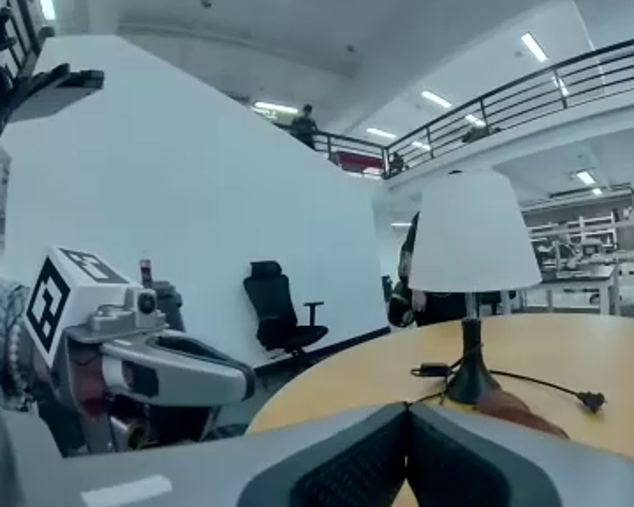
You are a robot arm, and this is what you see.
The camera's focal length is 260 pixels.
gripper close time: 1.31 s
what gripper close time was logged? The logged gripper close time was 1.31 s.
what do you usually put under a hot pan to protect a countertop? A trivet
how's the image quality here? It's a bit soft with a cool tint and wide-angle distortion, but the scene is readable.
Tell me the distance between the camera and the white shade near (469, 233). A rough figure will do. roughly 0.3m
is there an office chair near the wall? Yes, there is
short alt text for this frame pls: Wrist-cam view of a lamp on a round table
What distance is there between the white shade near (469, 233) and the point at (215, 282)? A rough figure will do. roughly 2.4m
